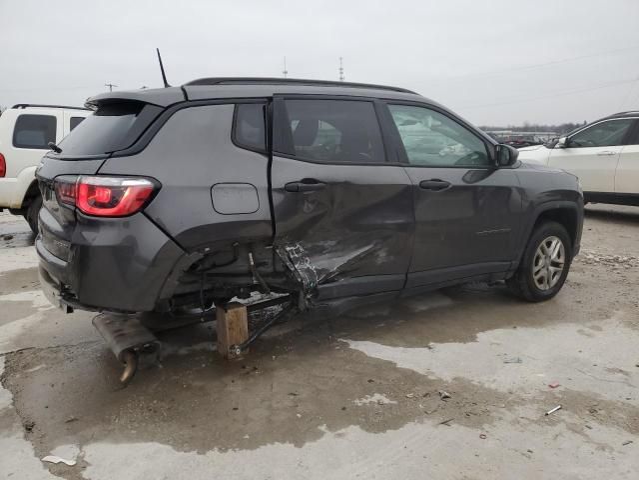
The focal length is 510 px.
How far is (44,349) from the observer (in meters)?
3.80

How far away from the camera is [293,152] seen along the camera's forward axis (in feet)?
11.0

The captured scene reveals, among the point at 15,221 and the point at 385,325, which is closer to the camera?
the point at 385,325

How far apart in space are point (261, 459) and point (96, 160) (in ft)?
6.12

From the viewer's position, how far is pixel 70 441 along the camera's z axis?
2691 millimetres

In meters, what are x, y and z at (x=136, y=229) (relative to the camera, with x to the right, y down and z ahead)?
(-1.01, -0.06, 2.81)

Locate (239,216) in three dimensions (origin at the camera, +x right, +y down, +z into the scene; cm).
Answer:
(-48, -14, 307)

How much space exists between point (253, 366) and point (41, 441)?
132 centimetres

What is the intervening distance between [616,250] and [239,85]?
19.3 ft

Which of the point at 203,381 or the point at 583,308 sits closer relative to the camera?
the point at 203,381

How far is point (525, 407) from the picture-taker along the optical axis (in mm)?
2988

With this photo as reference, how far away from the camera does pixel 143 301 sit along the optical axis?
294cm

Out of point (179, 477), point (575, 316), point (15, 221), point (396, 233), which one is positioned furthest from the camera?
point (15, 221)

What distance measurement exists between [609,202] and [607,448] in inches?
292

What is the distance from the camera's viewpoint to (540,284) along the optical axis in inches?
186

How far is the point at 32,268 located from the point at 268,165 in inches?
166

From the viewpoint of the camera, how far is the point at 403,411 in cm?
295

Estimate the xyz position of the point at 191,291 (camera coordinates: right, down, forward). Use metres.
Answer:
(-0.82, 0.33, 3.27)

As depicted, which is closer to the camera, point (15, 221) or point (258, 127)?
point (258, 127)

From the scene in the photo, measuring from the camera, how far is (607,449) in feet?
8.49

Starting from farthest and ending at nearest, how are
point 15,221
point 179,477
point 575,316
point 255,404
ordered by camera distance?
1. point 15,221
2. point 575,316
3. point 255,404
4. point 179,477

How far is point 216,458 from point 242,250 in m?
1.27

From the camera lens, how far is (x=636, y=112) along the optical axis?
28.8 feet
